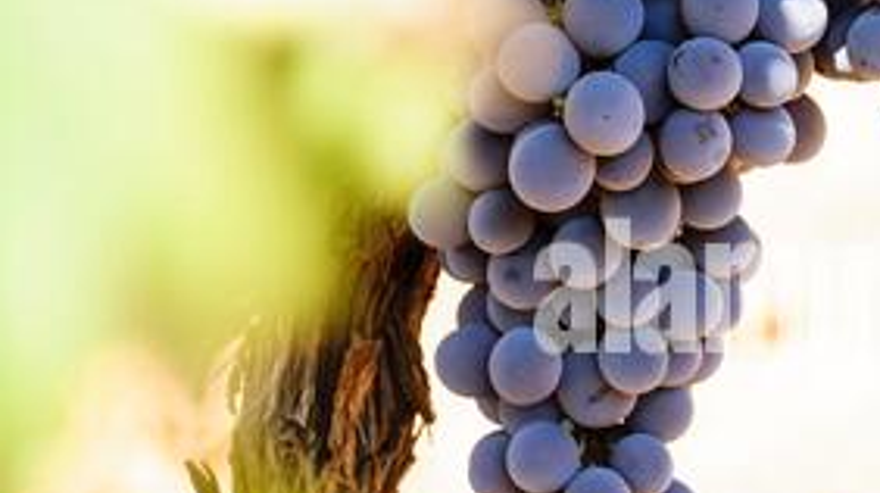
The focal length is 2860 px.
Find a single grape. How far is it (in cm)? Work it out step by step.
Pixel: (550, 170)
Opposite edges: (522, 135), (575, 204)
Apparent span = √((575 − 522)² + (204 − 135)²) = 87 px
True span ≈ 1.4 cm
Distance = focal length × true span ÷ apparent span = 2860 × 1.4 ÷ 87 = 46.0 cm
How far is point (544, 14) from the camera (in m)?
0.467
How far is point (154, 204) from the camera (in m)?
0.256
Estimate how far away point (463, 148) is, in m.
0.467
